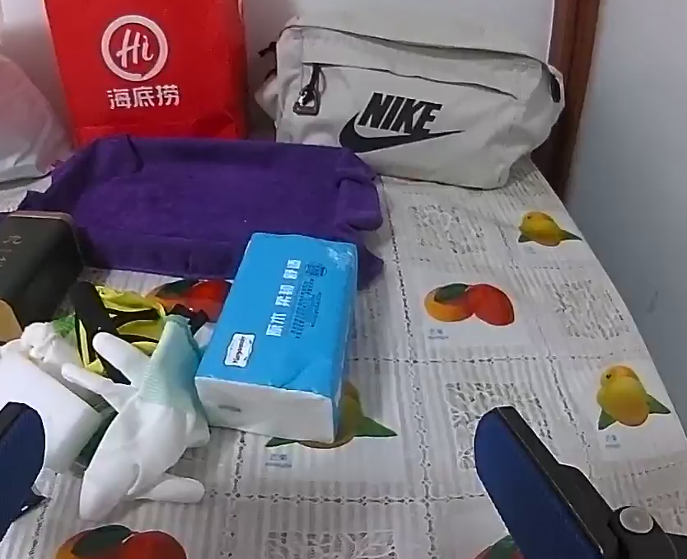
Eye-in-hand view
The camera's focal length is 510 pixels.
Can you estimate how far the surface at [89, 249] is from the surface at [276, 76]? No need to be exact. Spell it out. Thirty-three centimetres.
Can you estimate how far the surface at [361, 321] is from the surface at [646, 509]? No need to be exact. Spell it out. Twenty-eight centimetres.
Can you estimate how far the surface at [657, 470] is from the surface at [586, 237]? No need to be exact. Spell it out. Forty-nine centimetres.
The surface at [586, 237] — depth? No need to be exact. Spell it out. Seventy-four centimetres.
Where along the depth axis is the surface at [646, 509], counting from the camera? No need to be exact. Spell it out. Twenty-nine centimetres.
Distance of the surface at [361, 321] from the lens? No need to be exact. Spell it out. Forty-three centimetres.
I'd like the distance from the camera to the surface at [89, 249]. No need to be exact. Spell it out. Forty-four centimetres.
